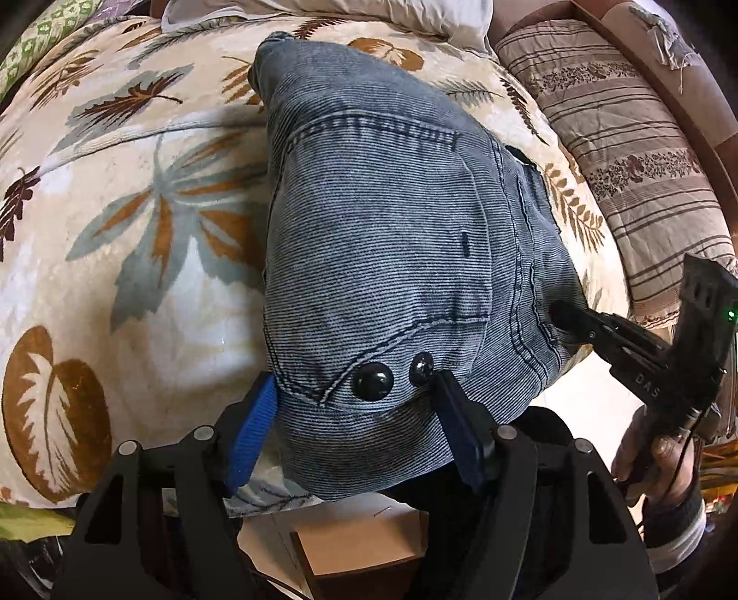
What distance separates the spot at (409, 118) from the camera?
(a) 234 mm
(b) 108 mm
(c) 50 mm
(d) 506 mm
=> (b)
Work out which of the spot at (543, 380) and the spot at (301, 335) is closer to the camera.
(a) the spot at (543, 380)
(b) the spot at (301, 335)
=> (b)
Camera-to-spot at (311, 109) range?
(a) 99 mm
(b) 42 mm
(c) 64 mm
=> (a)
